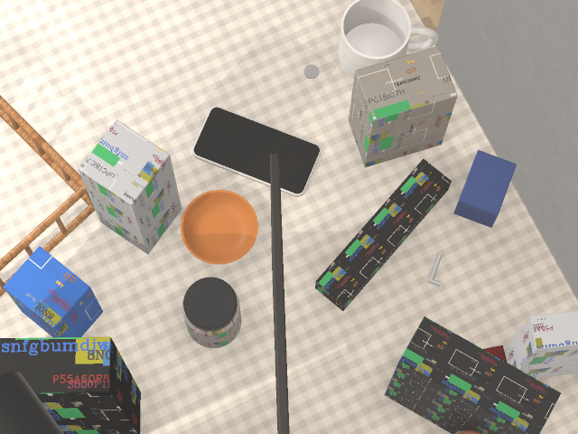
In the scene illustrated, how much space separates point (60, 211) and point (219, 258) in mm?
200

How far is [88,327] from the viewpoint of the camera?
166.9 centimetres

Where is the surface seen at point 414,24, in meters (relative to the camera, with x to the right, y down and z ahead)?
(0.161, -0.245, 1.789)

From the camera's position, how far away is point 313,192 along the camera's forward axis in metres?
1.72

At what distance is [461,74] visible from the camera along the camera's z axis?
8.829ft

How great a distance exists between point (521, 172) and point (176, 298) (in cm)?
109.4

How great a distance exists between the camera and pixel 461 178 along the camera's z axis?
1.73m

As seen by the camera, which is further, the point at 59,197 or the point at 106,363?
the point at 59,197

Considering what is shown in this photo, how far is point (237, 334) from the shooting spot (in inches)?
65.29

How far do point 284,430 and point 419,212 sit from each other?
55.5cm

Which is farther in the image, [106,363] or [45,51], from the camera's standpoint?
[45,51]

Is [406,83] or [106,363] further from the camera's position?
[406,83]

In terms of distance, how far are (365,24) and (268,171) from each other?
0.765 ft

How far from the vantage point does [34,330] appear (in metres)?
1.67

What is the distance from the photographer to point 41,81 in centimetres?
176.3

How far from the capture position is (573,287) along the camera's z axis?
260.4 cm

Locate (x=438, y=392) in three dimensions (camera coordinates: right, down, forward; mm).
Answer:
(158, 186, 1482)

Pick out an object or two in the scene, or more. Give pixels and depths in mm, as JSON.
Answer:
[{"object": "box", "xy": [467, 386], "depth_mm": 1443}]
